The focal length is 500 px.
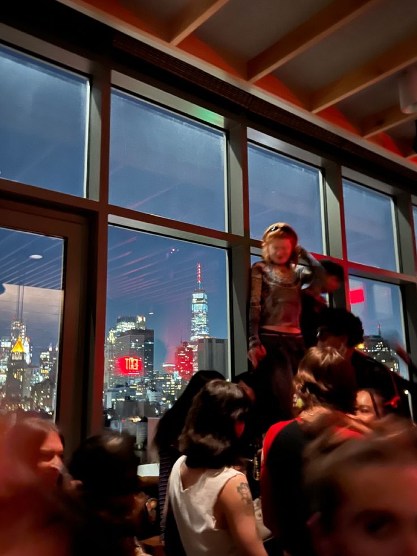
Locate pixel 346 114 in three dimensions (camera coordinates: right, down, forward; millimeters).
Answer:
(1075, -1272, 3918)

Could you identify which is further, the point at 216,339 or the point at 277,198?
the point at 277,198

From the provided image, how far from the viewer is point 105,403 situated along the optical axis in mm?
2605

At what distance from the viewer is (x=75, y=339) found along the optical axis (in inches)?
99.8

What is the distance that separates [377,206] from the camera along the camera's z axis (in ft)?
15.9

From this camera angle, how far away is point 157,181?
3.21 meters

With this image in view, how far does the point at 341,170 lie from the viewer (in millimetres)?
4203

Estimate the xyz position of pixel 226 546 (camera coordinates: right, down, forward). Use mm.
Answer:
(56, 812, 1522)

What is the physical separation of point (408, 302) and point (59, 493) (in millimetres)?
4633

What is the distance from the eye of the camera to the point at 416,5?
2.83m

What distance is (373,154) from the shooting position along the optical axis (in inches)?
168

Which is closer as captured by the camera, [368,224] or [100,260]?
[100,260]

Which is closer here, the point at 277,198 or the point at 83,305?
the point at 83,305

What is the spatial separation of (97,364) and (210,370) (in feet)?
2.50

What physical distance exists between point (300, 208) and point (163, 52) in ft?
5.59

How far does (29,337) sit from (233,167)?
180 cm

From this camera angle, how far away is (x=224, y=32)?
9.84 feet

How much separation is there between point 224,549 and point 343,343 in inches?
61.0

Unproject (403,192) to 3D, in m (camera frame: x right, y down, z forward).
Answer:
(1.85, -0.81, 4.77)

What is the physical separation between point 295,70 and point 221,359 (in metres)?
1.99

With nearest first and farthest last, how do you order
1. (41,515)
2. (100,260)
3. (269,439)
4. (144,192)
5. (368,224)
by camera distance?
(41,515)
(269,439)
(100,260)
(144,192)
(368,224)

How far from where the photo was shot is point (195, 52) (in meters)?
2.98

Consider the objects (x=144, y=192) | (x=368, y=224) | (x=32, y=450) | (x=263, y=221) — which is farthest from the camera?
(x=368, y=224)
